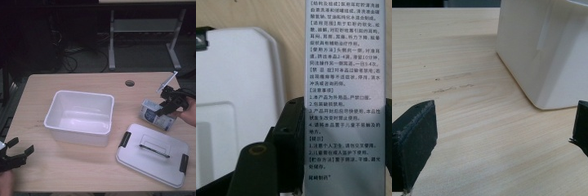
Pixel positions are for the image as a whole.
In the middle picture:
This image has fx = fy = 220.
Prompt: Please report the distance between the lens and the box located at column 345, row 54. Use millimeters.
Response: 76

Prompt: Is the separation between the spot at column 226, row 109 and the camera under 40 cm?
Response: Yes

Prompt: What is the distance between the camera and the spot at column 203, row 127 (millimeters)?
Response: 186

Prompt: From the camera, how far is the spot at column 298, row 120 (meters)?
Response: 0.077

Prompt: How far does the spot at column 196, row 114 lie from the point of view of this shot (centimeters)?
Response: 18.8

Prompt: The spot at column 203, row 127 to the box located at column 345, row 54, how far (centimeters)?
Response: 14.8

